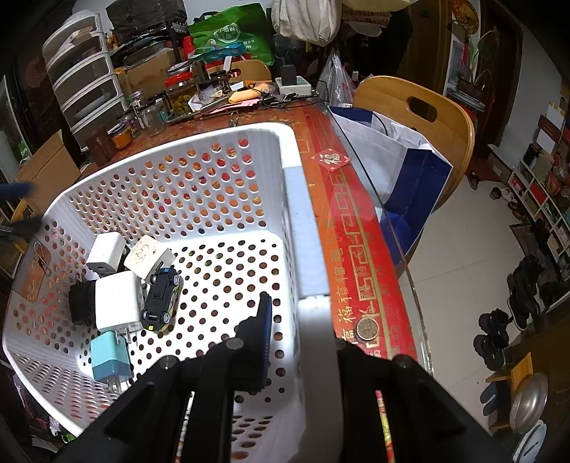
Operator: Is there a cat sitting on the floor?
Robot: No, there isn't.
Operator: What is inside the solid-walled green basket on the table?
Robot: The basket is white with holes in its walls, not solid green, and it holds several chargers and a small toy car.
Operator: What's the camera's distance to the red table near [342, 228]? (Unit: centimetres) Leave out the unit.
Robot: 24.5
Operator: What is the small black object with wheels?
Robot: It is a toy car.
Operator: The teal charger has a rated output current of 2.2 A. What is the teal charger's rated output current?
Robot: 2.2 A
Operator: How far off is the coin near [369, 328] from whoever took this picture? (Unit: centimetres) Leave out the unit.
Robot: 17.4
